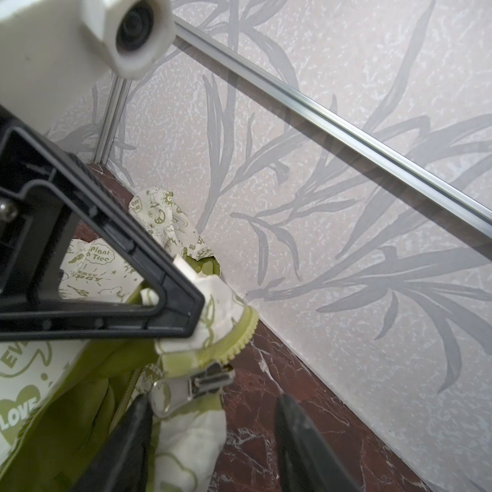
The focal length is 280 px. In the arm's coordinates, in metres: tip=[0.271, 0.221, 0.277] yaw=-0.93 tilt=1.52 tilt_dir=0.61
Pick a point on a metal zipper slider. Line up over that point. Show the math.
Metal zipper slider: at (201, 382)
Where the gripper would land: (201, 414)
Offset right in the image ≈ -0.004 m
Offset up in the image ≈ 0.006 m
Image right, in the arm's axes = (cos(yaw), sin(yaw)) = (cos(-0.93), sin(-0.93)) = (0.598, -0.802)
Image up, in the arm's axes = (-sin(yaw), cos(yaw)) = (0.802, 0.598)
Move = offset right * image right + offset up * image up = -0.004 * (0.598, -0.802) + 0.006 * (0.802, 0.598) = (0.002, 0.007) m
Target = tip + move = (0.271, 0.221) + (0.002, 0.007) = (0.273, 0.228) m
Length of the move = sqrt(0.002^2 + 0.007^2) = 0.007 m
Lined up to begin with (within 0.02 m)? 0.007 < 0.02, so yes
